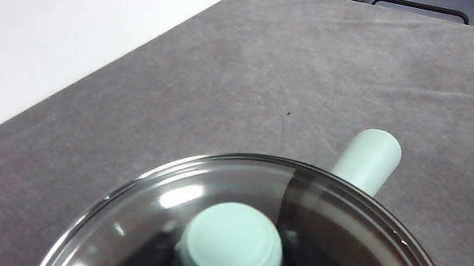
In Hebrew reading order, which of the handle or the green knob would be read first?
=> The handle
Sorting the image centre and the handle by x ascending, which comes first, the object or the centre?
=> The centre
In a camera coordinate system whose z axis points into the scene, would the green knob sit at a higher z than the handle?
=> No
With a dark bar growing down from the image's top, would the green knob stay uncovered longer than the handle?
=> Yes
